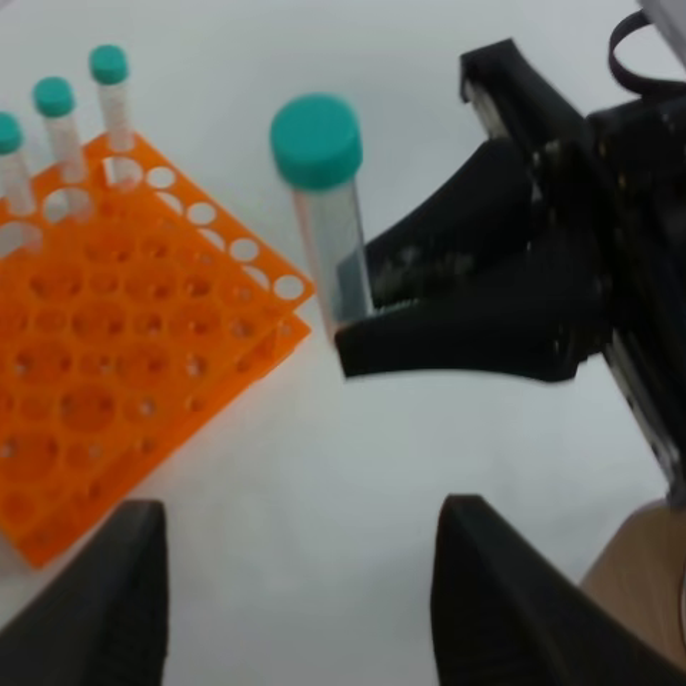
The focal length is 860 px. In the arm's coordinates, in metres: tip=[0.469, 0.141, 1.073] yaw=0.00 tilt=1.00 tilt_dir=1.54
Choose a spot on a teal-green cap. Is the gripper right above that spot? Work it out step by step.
Teal-green cap: pixel (317, 149)
Going straight down, the gripper lands: below the image
Gap right in the image ~ 0.008 m
Gap up in the image ~ 0.110 m
Image right, in the arm's axes = (cos(yaw), sin(yaw)) = (cos(0.00), sin(0.00)) = (1.000, 0.000)
Image up, in the arm's axes = (-sin(yaw), cos(yaw)) = (0.000, 1.000)
Move = gap right * image right + gap up * image up = 0.008 * (1.000, 0.000) + 0.110 * (0.000, 1.000) = (0.008, 0.110) m
Target = tip + move = (0.469, 0.141) + (0.008, 0.110) = (0.477, 0.251) m
Length of the move = sqrt(0.008**2 + 0.110**2) = 0.110 m
Lined up (within 0.02 m)? 0.110 >= 0.02, so no
